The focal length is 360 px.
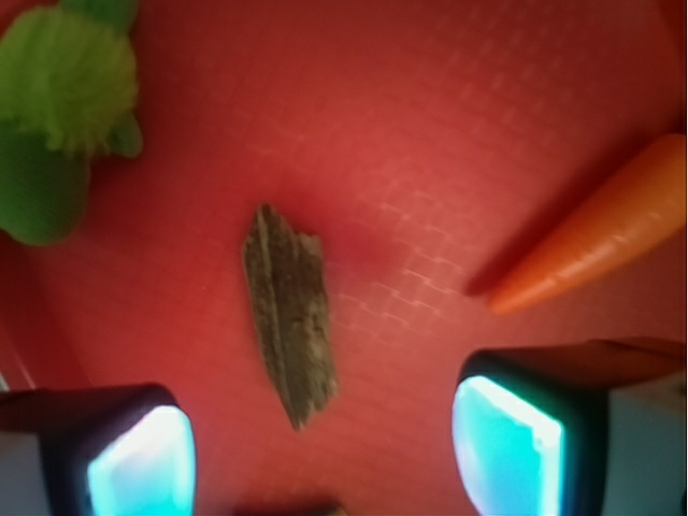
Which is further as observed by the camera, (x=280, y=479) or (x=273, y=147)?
(x=280, y=479)

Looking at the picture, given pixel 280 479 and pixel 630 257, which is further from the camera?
pixel 280 479

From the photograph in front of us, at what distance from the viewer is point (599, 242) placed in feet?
0.350

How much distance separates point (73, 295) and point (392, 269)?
0.108 m

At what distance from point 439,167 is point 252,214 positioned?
0.062 metres

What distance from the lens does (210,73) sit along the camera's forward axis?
10.4cm

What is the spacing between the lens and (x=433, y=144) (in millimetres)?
113

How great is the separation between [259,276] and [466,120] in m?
0.082

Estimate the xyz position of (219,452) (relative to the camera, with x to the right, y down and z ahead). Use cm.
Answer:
(-4.0, 7.0, 12.8)

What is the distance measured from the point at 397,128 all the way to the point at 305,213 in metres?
0.039

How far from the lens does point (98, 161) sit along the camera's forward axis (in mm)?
107

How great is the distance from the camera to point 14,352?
0.103 metres

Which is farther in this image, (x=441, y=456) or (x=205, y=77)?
(x=441, y=456)

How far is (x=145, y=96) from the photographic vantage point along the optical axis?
0.104 m

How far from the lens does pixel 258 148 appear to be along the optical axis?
4.30 inches

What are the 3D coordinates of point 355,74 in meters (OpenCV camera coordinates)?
(0.009, -0.058, 0.107)

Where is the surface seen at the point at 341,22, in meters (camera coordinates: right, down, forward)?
(0.004, -0.073, 0.104)

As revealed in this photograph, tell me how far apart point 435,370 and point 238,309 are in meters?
0.074

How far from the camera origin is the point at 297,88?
0.350 ft

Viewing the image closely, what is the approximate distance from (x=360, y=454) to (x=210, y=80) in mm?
139

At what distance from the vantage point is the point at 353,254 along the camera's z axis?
11.7cm
